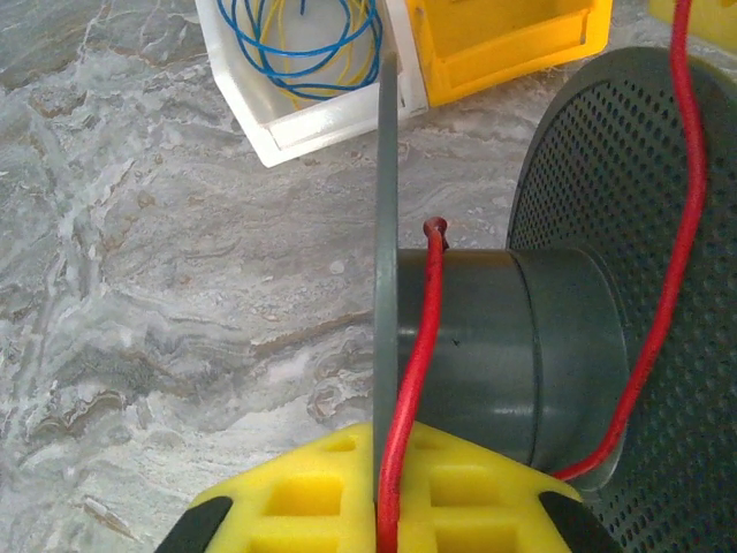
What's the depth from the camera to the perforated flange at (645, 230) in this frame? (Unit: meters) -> 0.116 m
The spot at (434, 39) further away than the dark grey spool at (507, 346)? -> yes
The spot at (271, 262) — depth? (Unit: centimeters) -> 34.2 cm
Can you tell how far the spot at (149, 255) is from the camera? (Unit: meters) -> 0.356 m
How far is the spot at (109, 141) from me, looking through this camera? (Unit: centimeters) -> 36.9 cm
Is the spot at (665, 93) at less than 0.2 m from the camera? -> yes
